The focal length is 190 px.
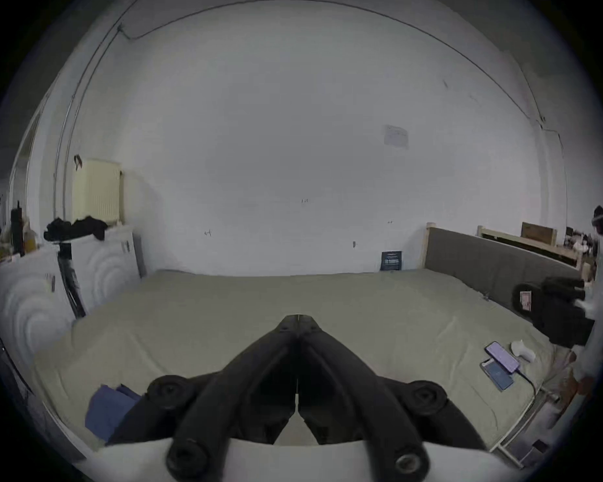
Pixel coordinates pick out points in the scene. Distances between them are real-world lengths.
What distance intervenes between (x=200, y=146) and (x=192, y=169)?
0.16m

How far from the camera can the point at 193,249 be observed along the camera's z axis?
1.14 meters

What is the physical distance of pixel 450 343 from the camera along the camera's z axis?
435 mm

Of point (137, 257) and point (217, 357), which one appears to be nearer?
point (217, 357)

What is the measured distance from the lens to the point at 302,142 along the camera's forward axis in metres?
1.06

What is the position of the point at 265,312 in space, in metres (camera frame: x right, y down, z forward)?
(-0.151, 0.295, 0.719)

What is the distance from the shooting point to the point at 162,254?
1125mm

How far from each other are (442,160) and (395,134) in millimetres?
504

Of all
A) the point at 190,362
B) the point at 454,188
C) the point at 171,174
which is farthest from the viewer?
the point at 454,188

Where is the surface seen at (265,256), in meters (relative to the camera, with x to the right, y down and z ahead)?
(-0.233, 0.102, 1.183)

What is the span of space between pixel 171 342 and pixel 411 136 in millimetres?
1826

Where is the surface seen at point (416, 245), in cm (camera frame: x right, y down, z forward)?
(90.0, 3.9, 126.5)

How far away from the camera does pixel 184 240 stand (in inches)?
44.12

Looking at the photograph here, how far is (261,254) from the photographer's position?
3.863 ft

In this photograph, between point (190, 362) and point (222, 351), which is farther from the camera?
point (222, 351)

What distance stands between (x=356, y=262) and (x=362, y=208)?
37.1cm

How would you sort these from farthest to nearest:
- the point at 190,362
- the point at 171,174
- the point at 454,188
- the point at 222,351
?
the point at 454,188 → the point at 171,174 → the point at 222,351 → the point at 190,362

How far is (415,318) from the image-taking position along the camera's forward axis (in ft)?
2.02

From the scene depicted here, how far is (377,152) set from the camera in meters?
1.11

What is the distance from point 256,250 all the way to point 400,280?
931 mm

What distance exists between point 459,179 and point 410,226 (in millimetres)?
737

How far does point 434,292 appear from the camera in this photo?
31.30 inches
